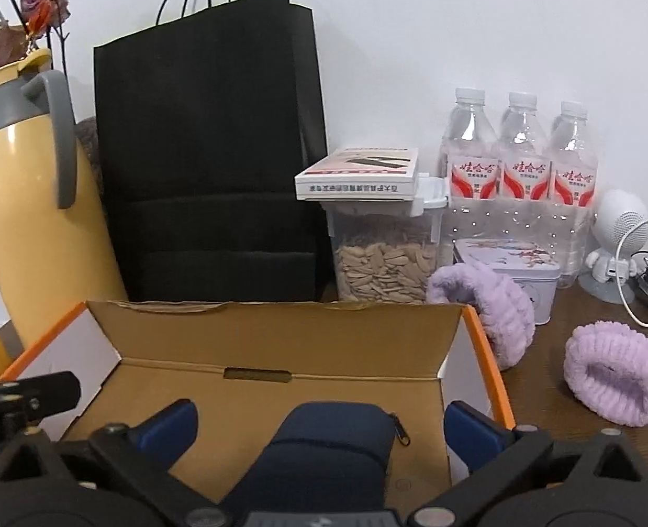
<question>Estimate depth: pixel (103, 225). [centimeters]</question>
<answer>It's about 35.8 centimeters away.</answer>
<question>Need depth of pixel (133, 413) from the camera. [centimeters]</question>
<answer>About 27.2 centimeters.</answer>
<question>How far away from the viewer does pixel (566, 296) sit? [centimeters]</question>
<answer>Depth: 40.2 centimeters.</answer>
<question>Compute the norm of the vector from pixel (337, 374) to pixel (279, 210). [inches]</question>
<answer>Around 6.7 inches, point to point.</answer>
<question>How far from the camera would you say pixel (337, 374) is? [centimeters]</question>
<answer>Approximately 29.8 centimeters.</answer>
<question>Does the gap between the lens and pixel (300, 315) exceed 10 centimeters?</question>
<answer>yes</answer>
